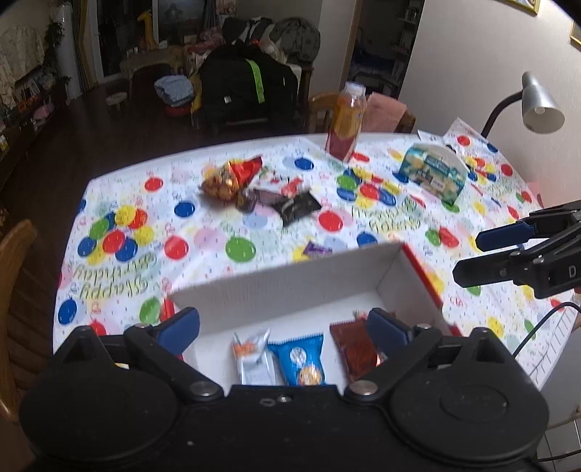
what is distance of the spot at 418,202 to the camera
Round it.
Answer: 54 centimetres
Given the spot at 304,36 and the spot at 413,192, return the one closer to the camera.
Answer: The spot at 413,192
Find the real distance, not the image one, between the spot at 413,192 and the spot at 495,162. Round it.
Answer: 43 centimetres
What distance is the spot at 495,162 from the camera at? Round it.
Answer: 66 centimetres
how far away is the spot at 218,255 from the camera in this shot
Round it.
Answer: 40 centimetres
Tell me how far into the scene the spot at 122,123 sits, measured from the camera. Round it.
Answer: 210 centimetres
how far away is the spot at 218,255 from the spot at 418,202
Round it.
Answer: 43 centimetres
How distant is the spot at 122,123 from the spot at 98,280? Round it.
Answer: 253 centimetres
